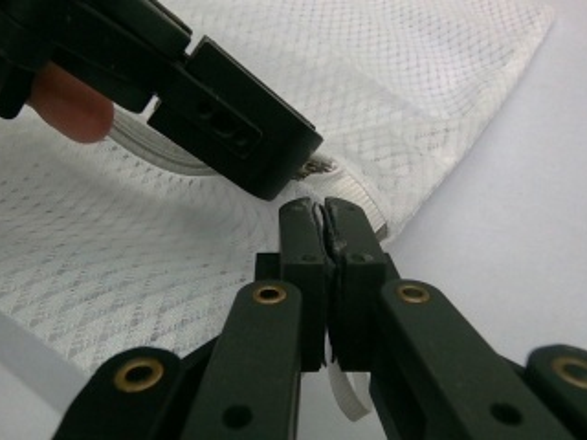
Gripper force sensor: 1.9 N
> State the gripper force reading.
1.9 N
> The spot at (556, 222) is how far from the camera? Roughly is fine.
Somewhere near 7in.
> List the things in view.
A white mesh item with a zipper, a black gripper, another black device, a fingertip and a pale surface are in view.
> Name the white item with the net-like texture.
A mesh bag or mesh fabric
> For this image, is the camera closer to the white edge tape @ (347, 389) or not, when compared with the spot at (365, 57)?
Yes
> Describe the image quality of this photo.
The photo is evenly lit but slightly soft and grainy.
